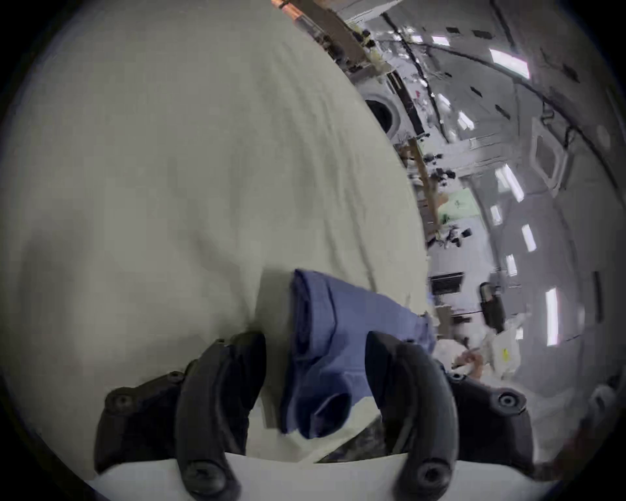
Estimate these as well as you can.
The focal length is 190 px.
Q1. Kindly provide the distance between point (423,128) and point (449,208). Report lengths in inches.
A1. 169.9 inches

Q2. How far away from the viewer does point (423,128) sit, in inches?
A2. 43.2 inches

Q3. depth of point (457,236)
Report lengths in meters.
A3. 3.349 meters

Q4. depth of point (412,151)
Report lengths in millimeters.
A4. 1321 millimeters

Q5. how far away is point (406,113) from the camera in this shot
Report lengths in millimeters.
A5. 1018 millimeters

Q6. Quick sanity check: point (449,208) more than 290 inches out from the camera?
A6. No

